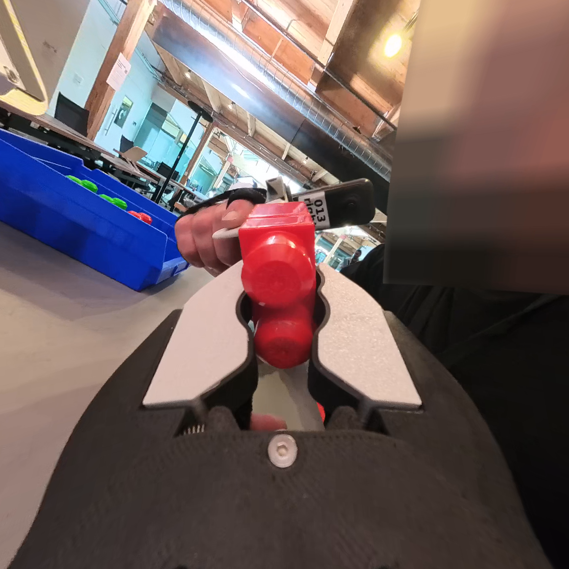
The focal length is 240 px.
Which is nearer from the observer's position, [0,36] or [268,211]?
[268,211]

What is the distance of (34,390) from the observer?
16.9 centimetres

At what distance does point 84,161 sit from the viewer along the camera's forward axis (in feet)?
8.486

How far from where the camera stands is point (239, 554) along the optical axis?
3.7 centimetres

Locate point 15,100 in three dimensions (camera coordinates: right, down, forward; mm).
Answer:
(-263, -180, 234)

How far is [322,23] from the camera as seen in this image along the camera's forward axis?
3012mm

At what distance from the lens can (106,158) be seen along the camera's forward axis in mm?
2517

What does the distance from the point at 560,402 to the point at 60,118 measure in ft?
14.193

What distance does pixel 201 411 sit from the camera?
0.062 metres

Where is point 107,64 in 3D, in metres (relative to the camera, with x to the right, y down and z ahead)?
(-2.411, -2.995, 3.245)

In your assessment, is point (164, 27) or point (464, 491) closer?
point (464, 491)

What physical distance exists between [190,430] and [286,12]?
4756 millimetres

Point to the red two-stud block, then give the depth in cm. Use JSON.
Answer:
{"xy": [278, 271], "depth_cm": 8.8}

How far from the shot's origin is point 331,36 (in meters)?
2.631

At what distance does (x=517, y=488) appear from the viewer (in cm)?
16.3

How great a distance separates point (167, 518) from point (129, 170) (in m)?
3.580

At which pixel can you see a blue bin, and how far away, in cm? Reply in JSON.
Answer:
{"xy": [77, 228], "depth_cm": 32.7}

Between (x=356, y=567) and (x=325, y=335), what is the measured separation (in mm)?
52

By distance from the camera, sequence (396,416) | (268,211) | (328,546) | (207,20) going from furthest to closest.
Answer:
(207,20), (268,211), (396,416), (328,546)
